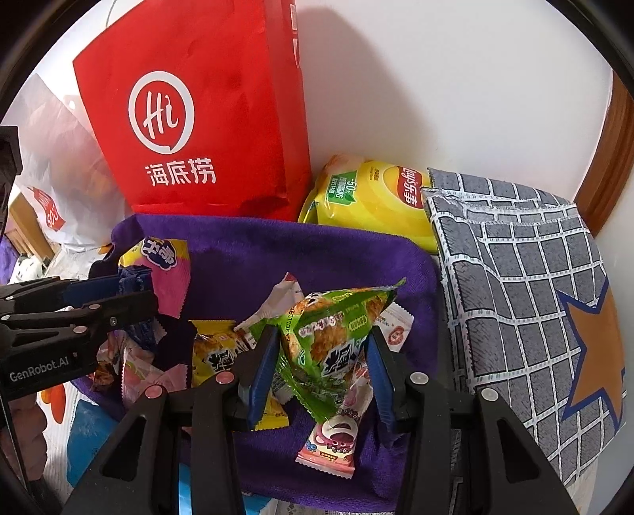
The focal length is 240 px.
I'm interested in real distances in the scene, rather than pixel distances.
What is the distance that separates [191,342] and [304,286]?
11.1cm

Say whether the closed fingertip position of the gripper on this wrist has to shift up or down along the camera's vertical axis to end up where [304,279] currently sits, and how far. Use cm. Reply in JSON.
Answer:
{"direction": "up", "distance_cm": 2.8}

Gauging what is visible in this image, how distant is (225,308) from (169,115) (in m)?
0.178

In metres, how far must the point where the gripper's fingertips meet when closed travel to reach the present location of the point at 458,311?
0.089

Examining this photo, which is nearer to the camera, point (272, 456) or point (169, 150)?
point (272, 456)

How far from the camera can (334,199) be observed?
0.732 ft

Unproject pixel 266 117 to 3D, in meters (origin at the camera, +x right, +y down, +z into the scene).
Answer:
(-0.039, -0.107, 0.145)

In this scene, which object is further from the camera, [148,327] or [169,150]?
[169,150]

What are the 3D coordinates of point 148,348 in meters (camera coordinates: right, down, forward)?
(-0.127, 0.058, 0.140)

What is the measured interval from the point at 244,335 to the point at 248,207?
0.123m

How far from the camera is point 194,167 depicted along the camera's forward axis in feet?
0.610

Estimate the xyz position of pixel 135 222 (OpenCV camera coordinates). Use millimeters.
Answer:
(-233, -58, 236)

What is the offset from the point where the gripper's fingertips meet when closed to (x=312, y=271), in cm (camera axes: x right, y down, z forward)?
(-0.9, -3.5, 8.8)

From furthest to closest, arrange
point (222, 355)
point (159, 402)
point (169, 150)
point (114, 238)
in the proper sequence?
point (114, 238), point (169, 150), point (222, 355), point (159, 402)

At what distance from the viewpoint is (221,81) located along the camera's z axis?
0.122 meters

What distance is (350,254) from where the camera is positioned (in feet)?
0.694

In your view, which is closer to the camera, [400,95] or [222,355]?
[222,355]

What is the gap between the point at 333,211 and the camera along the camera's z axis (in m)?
0.221

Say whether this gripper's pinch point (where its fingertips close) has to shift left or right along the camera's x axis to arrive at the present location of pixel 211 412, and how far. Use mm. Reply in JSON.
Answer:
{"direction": "left", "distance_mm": 32}

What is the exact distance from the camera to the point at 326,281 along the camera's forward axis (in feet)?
0.692

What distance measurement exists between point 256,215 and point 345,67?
7.47 inches

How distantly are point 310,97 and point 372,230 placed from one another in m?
0.171

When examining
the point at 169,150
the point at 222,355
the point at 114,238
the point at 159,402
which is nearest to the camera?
the point at 159,402

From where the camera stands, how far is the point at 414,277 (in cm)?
17.9

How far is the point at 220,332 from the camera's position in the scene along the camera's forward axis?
5.41 inches

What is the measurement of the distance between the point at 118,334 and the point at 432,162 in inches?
14.82

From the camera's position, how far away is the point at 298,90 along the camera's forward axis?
0.605ft
